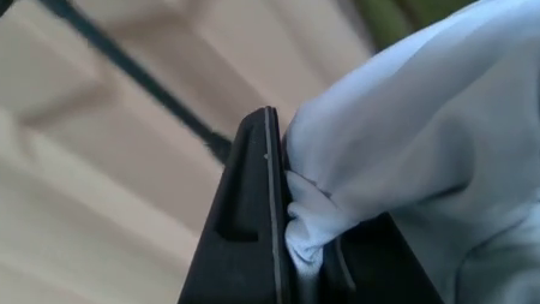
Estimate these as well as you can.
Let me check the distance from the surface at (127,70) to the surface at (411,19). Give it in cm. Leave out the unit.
44.6

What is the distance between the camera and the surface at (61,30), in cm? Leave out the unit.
56.3

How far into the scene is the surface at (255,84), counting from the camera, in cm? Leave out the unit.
73.0

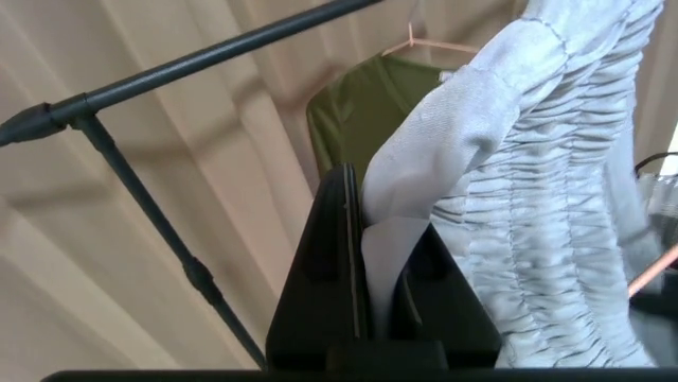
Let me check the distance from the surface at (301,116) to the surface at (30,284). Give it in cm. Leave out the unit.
61.4

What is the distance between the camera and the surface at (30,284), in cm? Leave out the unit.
65.6

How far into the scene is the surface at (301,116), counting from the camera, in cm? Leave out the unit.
70.1

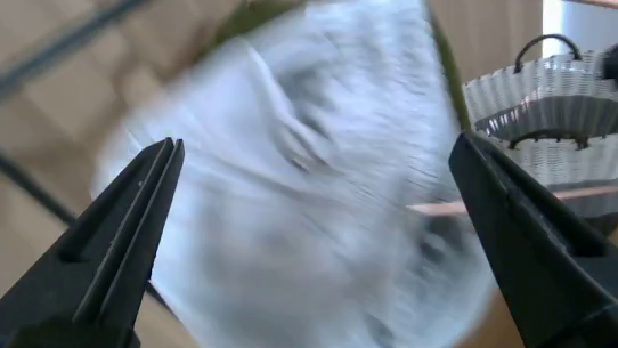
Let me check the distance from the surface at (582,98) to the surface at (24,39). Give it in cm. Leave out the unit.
134.7

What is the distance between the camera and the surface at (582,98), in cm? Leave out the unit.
110.7

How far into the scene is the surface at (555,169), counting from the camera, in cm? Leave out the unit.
94.2

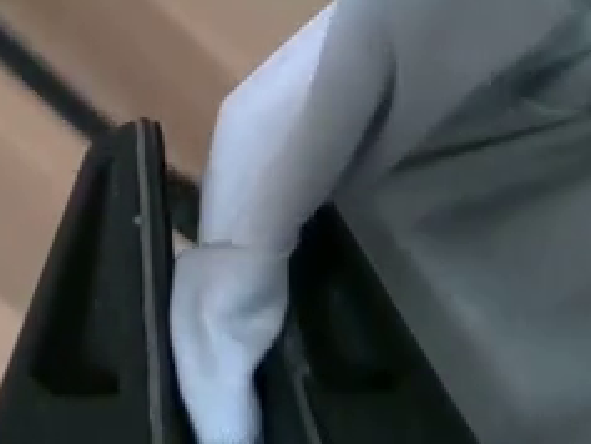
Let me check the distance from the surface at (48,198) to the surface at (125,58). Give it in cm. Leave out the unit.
14.7

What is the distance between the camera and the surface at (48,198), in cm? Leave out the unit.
70.3

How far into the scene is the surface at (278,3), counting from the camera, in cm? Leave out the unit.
68.7

